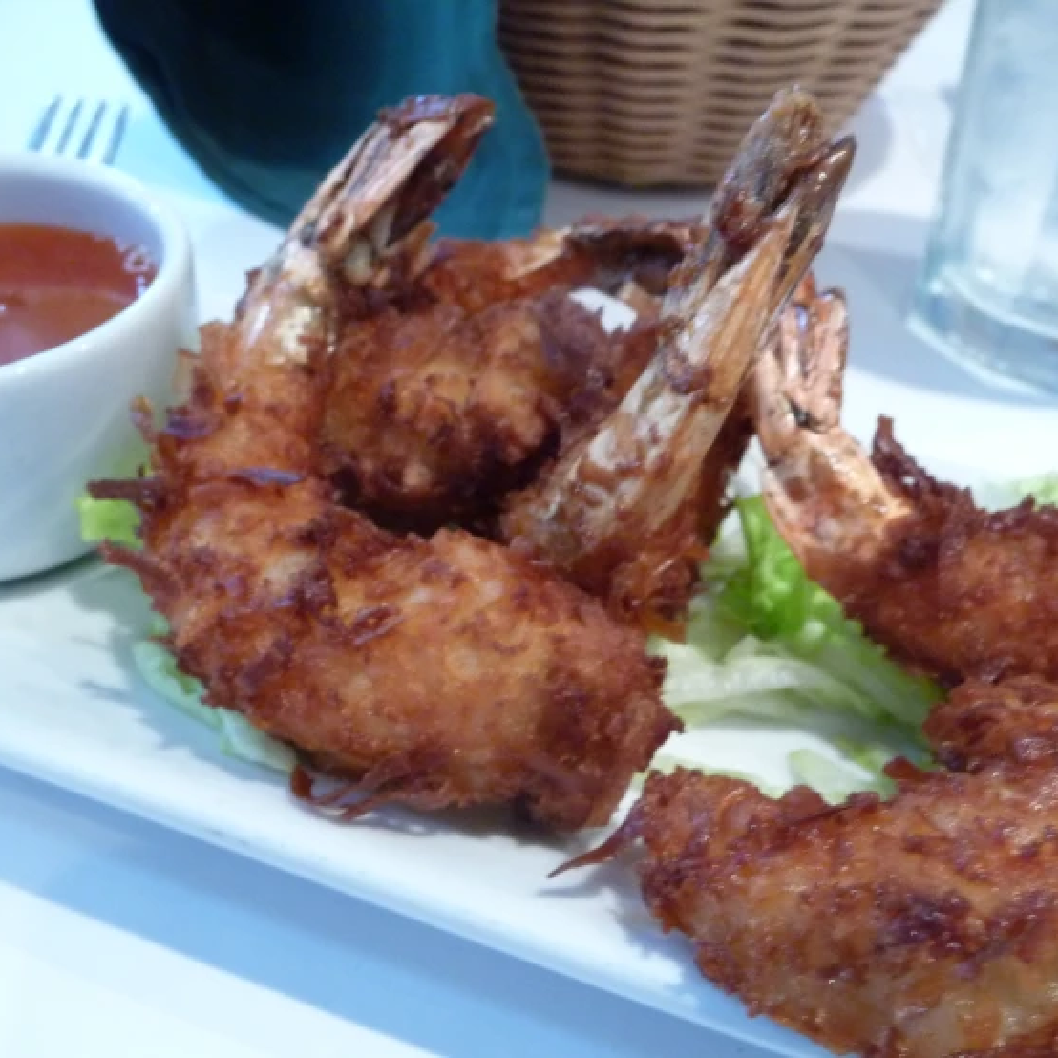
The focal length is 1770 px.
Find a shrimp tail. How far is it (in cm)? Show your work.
Position in the image: (688, 379)
Edges: (589, 589), (818, 107)
Apparent size = sqrt((818 - 589)^2 + (589 - 107)^2) = 534 px
True size ≈ 6.2 cm
Distance from the camera = focal length * true size / apparent size = 1770 * 6.2 / 534 = 20.6 cm
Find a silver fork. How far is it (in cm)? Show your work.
Position in the image: (81, 130)
Edges: (27, 138), (128, 123)
Apparent size = sqrt((128 - 27)^2 + (138 - 123)^2) = 102 px
True size ≈ 2.2 cm
Distance from the camera = focal length * true size / apparent size = 1770 * 2.2 / 102 = 38.2 cm
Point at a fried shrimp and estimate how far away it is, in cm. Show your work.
Position in the image: (350, 585)
Edges: (258, 270), (476, 803)
Apparent size = sqrt((476 - 258)^2 + (803 - 270)^2) = 576 px
True size ≈ 6.6 cm
Distance from the camera = focal length * true size / apparent size = 1770 * 6.6 / 576 = 20.3 cm
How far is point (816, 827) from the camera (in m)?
0.18
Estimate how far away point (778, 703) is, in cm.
22.4
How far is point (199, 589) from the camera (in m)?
0.21
